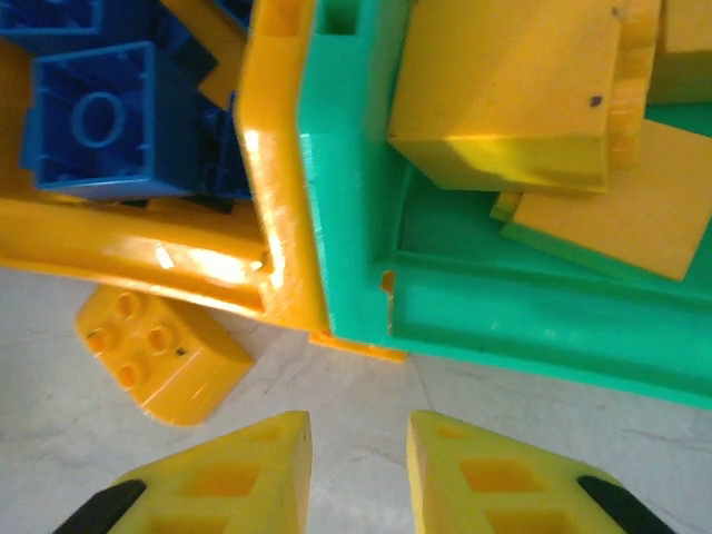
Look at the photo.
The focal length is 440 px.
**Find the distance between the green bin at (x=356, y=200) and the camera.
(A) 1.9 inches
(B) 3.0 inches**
(B)

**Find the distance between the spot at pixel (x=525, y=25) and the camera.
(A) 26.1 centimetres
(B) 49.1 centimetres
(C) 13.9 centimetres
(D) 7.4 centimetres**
(D)

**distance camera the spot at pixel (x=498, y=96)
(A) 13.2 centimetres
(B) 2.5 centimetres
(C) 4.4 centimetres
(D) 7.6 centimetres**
(D)

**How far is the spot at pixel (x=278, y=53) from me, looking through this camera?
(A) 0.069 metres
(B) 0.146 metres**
(A)

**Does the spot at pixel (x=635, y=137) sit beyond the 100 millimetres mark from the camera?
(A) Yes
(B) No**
(B)

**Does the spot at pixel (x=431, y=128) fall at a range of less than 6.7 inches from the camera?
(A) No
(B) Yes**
(B)

